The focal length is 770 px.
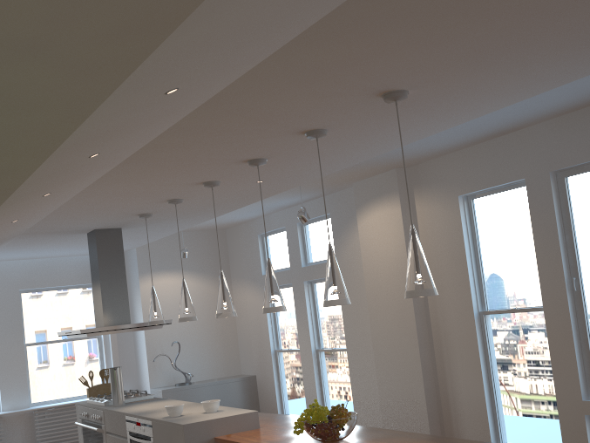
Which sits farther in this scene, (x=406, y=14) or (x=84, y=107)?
(x=406, y=14)

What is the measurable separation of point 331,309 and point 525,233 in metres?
2.92

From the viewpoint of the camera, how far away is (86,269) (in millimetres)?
10020

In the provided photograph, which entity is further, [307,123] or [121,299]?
[121,299]

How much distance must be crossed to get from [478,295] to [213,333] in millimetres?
4558

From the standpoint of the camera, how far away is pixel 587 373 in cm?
567

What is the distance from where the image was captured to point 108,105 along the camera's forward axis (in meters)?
2.52

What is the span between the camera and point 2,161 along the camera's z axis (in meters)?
3.06

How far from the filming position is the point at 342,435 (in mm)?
4692

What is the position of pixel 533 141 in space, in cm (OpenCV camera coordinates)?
(179, -60, 594)

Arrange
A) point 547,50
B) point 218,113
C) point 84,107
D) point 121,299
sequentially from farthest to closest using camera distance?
1. point 121,299
2. point 218,113
3. point 547,50
4. point 84,107

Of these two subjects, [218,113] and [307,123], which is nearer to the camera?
[218,113]

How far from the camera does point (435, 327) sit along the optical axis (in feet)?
22.8

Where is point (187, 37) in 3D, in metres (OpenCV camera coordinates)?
(-0.29, -0.49, 2.06)

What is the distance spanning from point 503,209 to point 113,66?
15.8ft

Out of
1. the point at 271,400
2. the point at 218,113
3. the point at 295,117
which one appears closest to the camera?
the point at 218,113

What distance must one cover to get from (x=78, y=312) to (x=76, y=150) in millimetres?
7205

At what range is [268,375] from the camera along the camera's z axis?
31.7 ft

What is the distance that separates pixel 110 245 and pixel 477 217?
3476mm

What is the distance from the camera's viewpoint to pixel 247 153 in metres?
4.76

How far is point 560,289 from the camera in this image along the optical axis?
5772 mm

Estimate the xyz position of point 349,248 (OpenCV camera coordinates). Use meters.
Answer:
(0.57, 0.29, 8.04)

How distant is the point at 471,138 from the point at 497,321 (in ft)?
5.01
